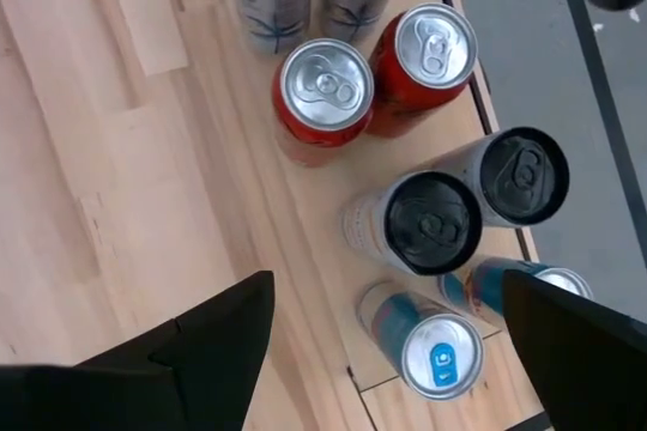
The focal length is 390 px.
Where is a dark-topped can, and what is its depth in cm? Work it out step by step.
Position in the image: (412, 222)
Opposite edges: (394, 183), (437, 274)
Span in the image = sqrt((437 - 394)**2 + (274 - 183)**2) = 101 px
True span ~ 5.3 cm
Distance = focal length * true span / span in the image = 390 * 5.3 / 101 = 20.5 cm
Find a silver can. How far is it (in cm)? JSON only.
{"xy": [277, 18], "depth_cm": 28.3}
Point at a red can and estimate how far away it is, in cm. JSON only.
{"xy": [425, 49], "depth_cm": 23.9}
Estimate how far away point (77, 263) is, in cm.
35.0
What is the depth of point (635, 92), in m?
1.467
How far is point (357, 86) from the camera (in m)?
0.230
